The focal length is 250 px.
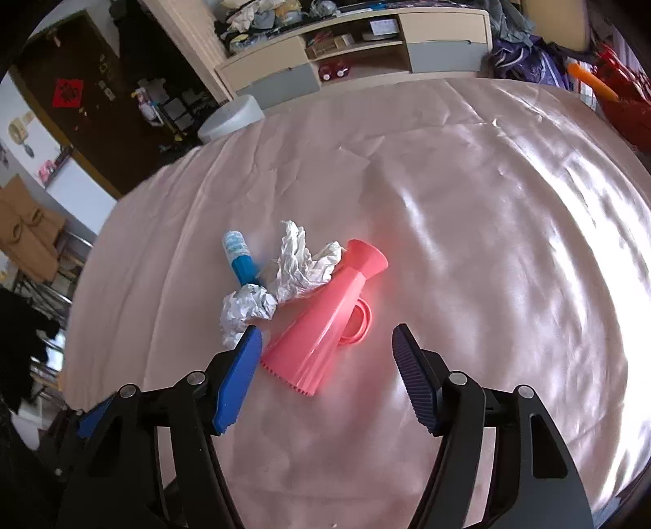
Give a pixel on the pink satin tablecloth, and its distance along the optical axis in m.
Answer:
(488,204), 0.153 m

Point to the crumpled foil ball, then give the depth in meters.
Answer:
[246,311], 0.140 meters

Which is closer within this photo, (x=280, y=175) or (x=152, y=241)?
(x=280, y=175)

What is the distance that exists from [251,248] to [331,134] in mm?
160

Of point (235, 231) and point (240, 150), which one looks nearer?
point (235, 231)

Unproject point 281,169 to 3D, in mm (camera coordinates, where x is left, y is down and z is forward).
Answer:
(46, -105, 252)

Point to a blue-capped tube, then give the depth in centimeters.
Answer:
[240, 261], 18.6 centimeters

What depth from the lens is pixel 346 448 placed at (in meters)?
0.112

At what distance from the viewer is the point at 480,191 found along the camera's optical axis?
16.1cm

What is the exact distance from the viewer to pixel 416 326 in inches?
5.30

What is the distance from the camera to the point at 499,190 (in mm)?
155

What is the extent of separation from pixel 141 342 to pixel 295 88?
54.86 inches

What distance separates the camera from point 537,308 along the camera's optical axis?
10.9 centimetres

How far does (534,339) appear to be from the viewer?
4.05 inches

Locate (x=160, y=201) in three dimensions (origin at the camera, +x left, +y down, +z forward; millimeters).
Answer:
(273, -111, 341)

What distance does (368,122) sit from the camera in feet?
0.819

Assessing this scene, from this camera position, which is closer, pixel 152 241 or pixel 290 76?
pixel 152 241

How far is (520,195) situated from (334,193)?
15.7 cm

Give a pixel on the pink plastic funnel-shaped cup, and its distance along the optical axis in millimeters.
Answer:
[326, 318], 128 millimeters

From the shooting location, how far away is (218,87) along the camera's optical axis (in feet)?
3.359

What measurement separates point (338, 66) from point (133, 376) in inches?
60.78
